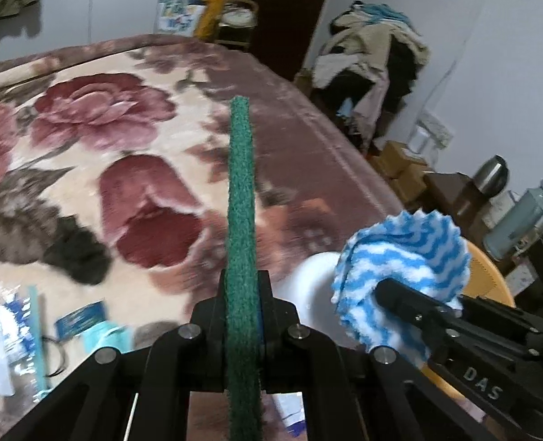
Q: For this image, determine the depth of the floral blanket at pixel column 24, row 178.
A: 357 mm
Q: Could you estimate how far the point at column 275, row 249 is from the camera?
A: 422 mm
Q: What is the distance between the camera and the teal mask at pixel column 100, row 335?
A: 245 mm
Q: distance from camera to the point at column 461, row 249?
A: 129 mm
Q: The point at column 402, row 366 or the point at column 368, row 263, farther from camera?
A: The point at column 368, row 263
